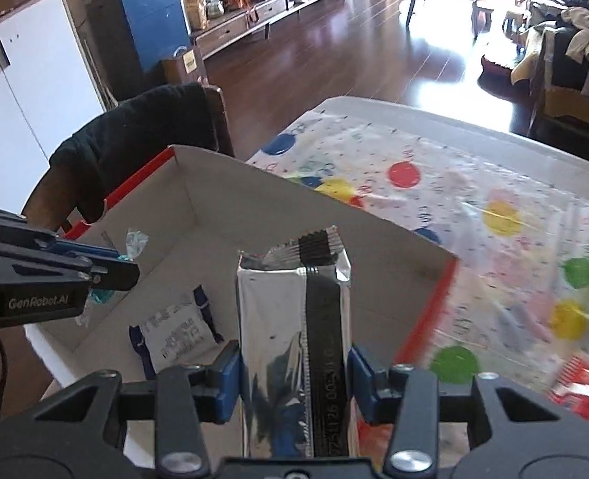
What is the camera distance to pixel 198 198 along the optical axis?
392mm

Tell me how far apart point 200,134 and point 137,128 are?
0.400ft

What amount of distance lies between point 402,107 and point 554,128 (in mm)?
1580

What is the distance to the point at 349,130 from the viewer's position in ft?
1.737

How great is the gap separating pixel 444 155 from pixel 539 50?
1.623 meters

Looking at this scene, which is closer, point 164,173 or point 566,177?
point 164,173

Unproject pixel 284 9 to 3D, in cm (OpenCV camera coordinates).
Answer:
(-9.1, -192.4, 284.4)

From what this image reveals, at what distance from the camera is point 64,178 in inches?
20.76

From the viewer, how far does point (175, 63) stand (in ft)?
6.459

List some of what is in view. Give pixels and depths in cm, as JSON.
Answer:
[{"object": "white-and-blue packet", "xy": [173, 329], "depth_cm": 32.3}, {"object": "silver foil snack packet", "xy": [293, 321], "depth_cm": 11.8}, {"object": "dotted tablecloth", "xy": [489, 196], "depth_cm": 41.8}]

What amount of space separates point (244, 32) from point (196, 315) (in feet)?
8.968

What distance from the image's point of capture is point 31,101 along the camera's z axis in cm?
140.4

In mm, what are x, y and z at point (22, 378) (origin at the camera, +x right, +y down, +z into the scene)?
(-969, 477, 1069)

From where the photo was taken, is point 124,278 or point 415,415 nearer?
point 415,415

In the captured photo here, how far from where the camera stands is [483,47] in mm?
2578

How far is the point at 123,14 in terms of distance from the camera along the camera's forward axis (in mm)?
1665

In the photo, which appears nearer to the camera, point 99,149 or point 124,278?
point 124,278

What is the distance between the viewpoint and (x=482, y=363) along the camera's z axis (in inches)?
11.36
